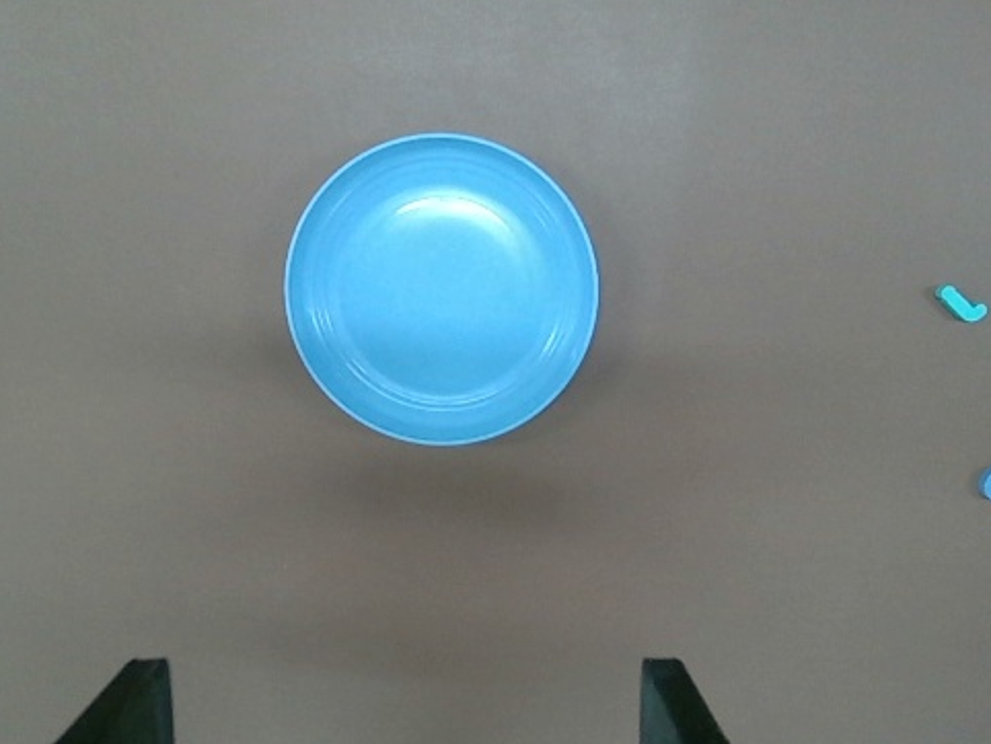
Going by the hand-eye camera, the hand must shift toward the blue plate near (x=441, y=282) up.
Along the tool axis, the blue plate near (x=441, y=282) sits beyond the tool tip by 0.363 metres.
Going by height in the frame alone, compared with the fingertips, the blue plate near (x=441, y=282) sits higher.
